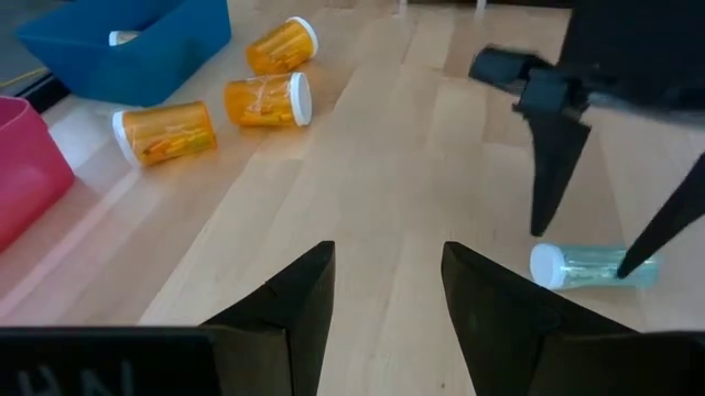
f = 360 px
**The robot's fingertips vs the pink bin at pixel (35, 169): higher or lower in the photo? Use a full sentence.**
In the photo, the robot's fingertips appear lower than the pink bin at pixel (35, 169).

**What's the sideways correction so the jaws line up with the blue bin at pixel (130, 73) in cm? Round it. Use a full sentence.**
The side-to-side move that centers the gripper on the blue bin at pixel (130, 73) is 22 centimeters to the left.

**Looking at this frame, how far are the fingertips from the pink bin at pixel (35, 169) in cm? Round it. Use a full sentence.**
The gap from the gripper tips to the pink bin at pixel (35, 169) is around 29 centimeters.

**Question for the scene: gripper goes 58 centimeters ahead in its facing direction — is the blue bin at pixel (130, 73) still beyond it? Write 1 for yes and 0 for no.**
0

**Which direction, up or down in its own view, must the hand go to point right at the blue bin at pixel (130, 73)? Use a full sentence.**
In image space, the end effector points at the blue bin at pixel (130, 73) after moving up.

